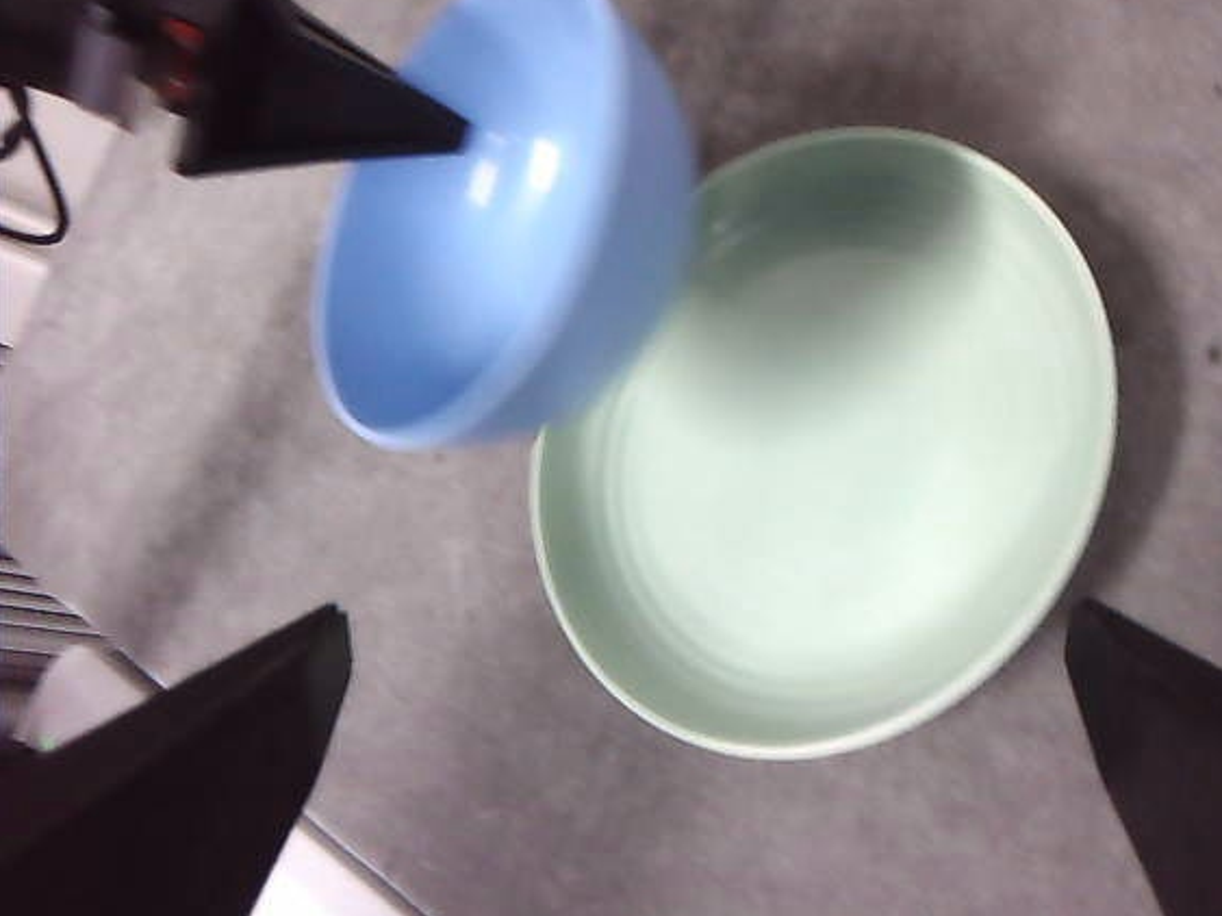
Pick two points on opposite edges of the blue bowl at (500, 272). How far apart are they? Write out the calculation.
True size ~ 13.0 cm
Opposite edges: (407, 449), (619, 16)
Size in pixels = sqrt((619 - 407)**2 + (449 - 16)**2) = 482 px
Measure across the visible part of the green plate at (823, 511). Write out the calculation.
True size ~ 19.2 cm
Opposite edges: (662, 727), (1017, 178)
Size in pixels = sqrt((1017 - 662)**2 + (727 - 178)**2) = 654 px
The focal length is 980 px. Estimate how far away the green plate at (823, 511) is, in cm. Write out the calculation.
Depth = focal length * true size / size in pixels = 980 * 19.2 / 654 = 28.8 cm
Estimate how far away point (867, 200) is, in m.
0.340
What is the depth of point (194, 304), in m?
0.582
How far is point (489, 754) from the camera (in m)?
0.357
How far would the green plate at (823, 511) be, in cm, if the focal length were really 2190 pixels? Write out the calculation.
Depth = focal length * true size / size in pixels = 2190 * 19.2 / 654 = 64.3 cm
